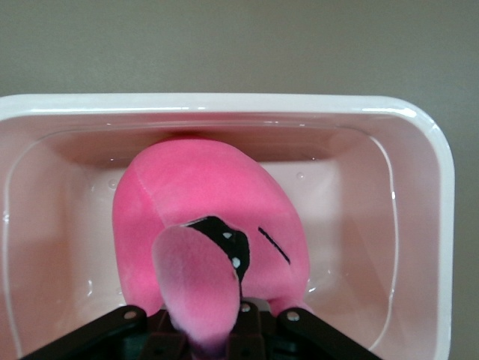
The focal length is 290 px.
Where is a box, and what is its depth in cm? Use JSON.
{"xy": [363, 166], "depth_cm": 28.3}
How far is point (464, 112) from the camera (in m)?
0.374
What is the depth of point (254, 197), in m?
0.205
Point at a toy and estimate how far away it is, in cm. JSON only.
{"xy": [208, 232], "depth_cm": 15.2}
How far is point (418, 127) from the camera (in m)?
0.201
